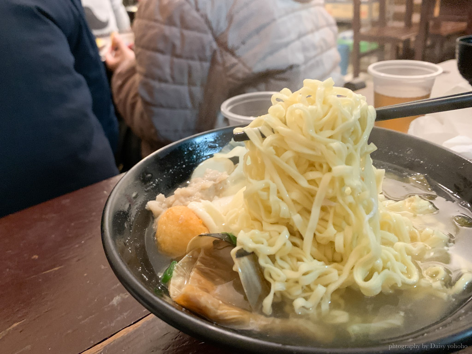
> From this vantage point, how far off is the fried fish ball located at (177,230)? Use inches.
Roughly 12.9 inches from the viewpoint.
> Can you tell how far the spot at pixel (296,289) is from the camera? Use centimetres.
Roughly 28.9 centimetres from the viewpoint.
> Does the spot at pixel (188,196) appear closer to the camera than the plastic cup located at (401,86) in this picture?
yes
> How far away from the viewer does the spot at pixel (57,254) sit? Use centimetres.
Depth: 37.6 centimetres.
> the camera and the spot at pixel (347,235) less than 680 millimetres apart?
yes
